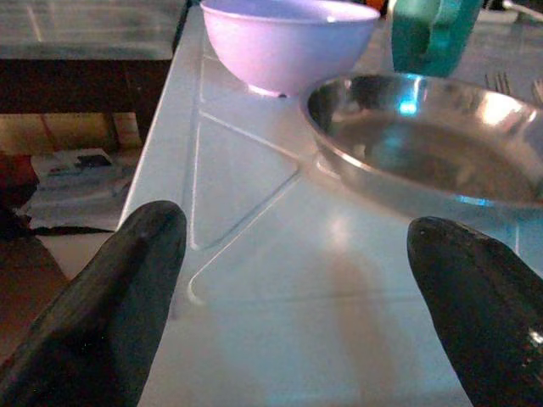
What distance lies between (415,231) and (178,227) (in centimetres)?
6.4

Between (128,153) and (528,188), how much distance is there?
987mm

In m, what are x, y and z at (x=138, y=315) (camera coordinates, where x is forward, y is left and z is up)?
(0.068, 0.026, -0.022)

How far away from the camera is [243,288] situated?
0.13m

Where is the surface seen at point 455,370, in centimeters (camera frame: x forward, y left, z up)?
(7.8, -4.1, -3.7)

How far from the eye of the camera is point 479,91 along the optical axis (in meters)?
0.23

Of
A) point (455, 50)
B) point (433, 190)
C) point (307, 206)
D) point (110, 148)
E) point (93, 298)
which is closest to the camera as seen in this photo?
point (93, 298)

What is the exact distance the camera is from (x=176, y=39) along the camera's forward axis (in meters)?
0.46

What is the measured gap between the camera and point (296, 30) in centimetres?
22.2

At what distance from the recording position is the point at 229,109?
25.5cm

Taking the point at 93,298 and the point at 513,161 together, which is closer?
the point at 93,298

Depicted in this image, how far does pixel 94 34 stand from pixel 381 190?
0.45 m

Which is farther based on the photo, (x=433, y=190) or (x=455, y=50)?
(x=455, y=50)

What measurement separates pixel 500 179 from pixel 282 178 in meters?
0.12

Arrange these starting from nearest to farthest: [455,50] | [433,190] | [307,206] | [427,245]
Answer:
[427,245], [433,190], [307,206], [455,50]

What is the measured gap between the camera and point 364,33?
0.791 ft

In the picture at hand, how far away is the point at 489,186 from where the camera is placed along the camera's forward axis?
0.625 feet

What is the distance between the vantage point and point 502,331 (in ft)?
0.20

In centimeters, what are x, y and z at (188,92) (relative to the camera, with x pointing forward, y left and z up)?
(27.9, 6.8, 9.0)

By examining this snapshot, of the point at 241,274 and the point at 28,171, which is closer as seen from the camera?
the point at 241,274

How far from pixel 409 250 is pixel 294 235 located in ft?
0.20

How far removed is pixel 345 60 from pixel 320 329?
20.0cm

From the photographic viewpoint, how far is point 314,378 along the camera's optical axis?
102mm
